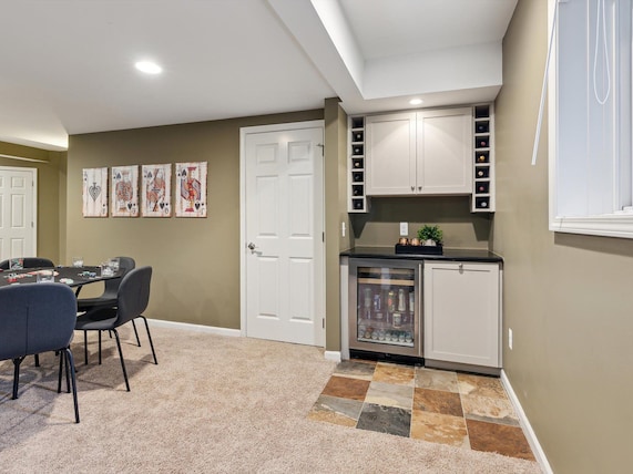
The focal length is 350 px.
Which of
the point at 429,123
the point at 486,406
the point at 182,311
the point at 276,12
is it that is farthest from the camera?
the point at 182,311

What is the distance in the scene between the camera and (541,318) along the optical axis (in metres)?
1.68

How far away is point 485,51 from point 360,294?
2.09 meters

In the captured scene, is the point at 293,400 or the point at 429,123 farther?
the point at 429,123

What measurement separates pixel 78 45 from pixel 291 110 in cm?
173

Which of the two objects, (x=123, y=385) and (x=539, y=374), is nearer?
(x=539, y=374)

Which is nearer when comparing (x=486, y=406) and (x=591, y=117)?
(x=591, y=117)

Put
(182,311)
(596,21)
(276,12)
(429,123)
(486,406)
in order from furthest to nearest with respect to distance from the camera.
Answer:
(182,311) > (429,123) > (486,406) > (276,12) > (596,21)

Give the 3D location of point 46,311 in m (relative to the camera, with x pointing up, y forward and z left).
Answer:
(-0.42, 1.92, 1.50)

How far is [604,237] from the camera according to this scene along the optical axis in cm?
107

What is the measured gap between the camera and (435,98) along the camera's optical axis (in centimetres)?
275

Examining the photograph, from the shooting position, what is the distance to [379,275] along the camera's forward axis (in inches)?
116

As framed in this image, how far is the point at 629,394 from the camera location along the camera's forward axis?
0.94 metres

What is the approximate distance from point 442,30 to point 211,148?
248 cm

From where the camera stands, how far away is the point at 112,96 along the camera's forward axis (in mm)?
3079

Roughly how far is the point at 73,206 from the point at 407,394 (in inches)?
174

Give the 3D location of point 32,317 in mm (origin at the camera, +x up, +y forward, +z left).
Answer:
(-438, 1886, 1545)

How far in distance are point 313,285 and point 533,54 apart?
241 cm

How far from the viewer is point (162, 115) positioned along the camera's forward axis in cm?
360

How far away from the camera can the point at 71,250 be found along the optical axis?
435 centimetres

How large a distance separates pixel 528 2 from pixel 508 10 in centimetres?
37

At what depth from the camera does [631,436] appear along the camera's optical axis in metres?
0.93

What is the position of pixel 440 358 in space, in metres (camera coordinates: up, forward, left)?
(-0.97, 2.74, -0.99)
